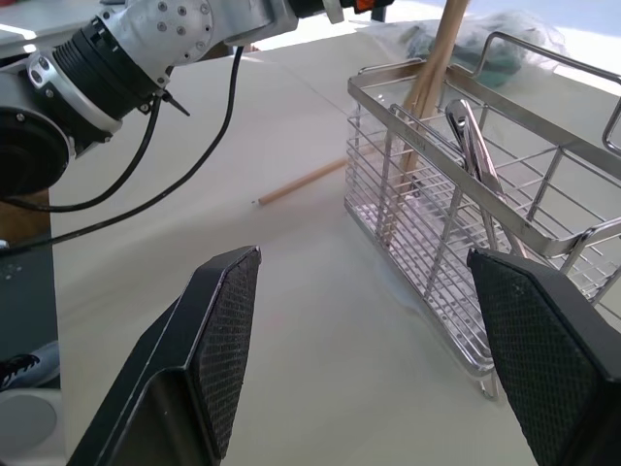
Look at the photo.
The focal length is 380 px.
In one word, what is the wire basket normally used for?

Storage

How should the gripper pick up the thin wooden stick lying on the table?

It should close its fingers gently across the middle of the stick and lift it straight up.

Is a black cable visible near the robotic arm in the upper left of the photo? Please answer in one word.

Yes

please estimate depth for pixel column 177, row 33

24.6cm.

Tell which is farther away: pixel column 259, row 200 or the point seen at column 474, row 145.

Pixel column 259, row 200.

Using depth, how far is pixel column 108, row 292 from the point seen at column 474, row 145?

29.9cm.

